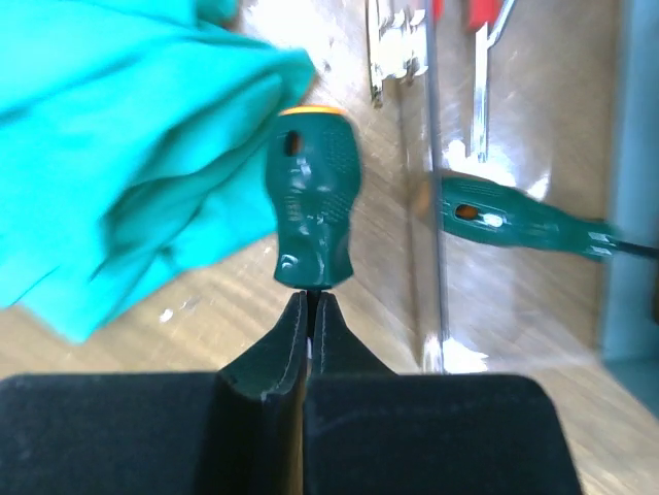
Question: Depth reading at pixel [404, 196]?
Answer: about 20.2 centimeters

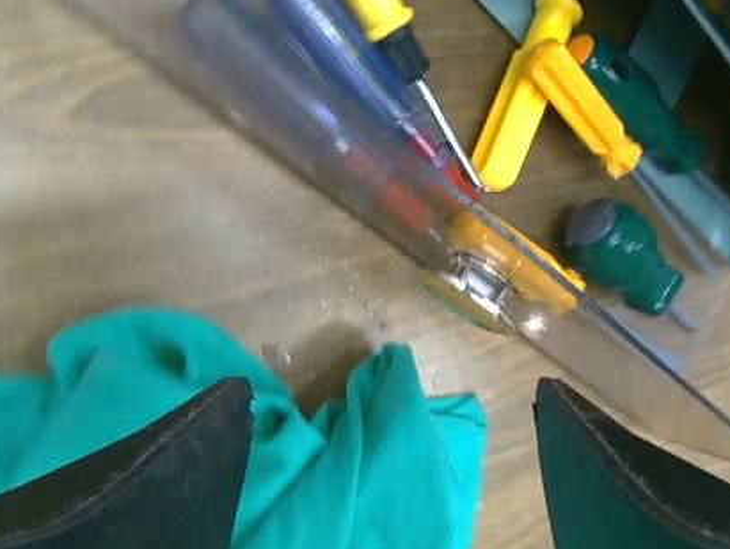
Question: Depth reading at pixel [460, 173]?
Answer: about 26.1 centimeters

